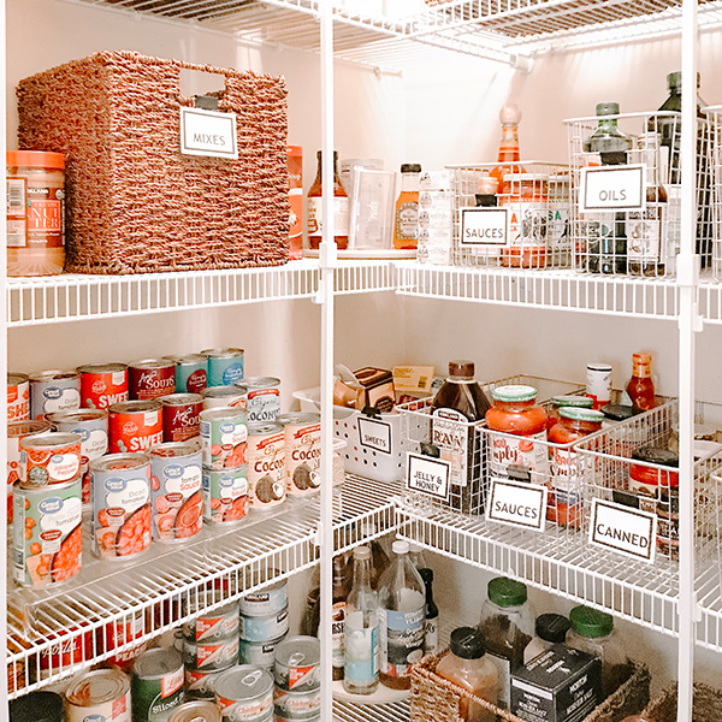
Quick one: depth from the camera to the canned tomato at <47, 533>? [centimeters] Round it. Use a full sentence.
The canned tomato at <47, 533> lies at roughly 136cm from the camera.

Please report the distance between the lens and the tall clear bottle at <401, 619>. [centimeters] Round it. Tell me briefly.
The tall clear bottle at <401, 619> sits 185cm from the camera.

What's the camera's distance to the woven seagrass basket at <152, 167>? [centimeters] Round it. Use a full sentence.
From the lens, the woven seagrass basket at <152, 167> is about 145cm away.

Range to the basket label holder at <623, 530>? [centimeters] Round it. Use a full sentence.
The distance between the lens and the basket label holder at <623, 530> is 151cm.

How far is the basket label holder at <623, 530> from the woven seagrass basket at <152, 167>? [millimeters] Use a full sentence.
Going straight from the basket label holder at <623, 530> to the woven seagrass basket at <152, 167> covers 731mm.

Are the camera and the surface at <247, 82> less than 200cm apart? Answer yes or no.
Yes

